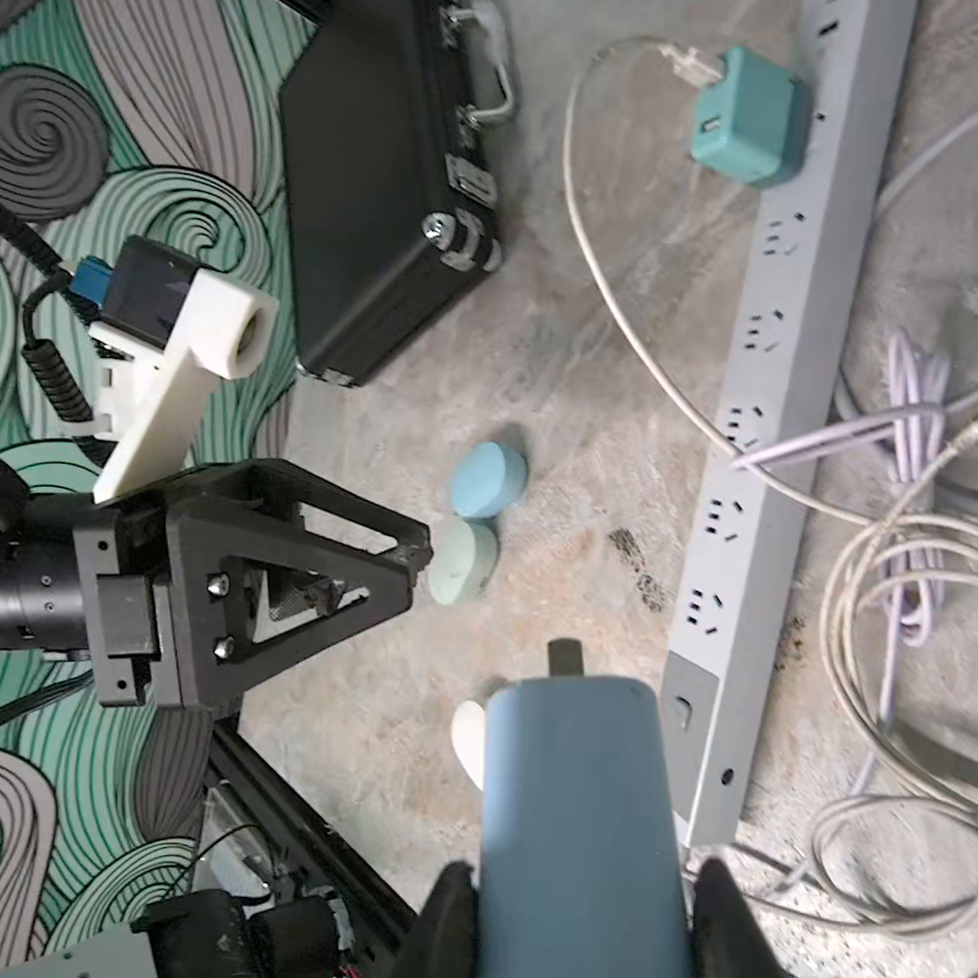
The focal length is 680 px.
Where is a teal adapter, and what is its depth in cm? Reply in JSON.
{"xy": [755, 112], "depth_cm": 29.8}
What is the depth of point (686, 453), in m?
0.378
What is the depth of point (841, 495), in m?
0.322
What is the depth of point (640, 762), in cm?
9.4
